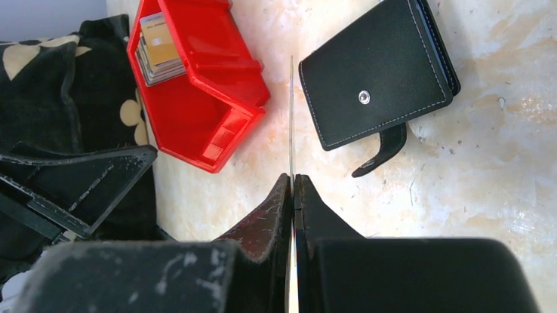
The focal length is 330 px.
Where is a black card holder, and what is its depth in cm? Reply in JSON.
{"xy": [379, 78], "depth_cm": 20.7}
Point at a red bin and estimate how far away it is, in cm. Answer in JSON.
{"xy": [204, 105], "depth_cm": 38.7}
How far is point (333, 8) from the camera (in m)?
0.25
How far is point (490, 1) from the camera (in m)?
0.17
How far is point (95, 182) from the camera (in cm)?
27.5
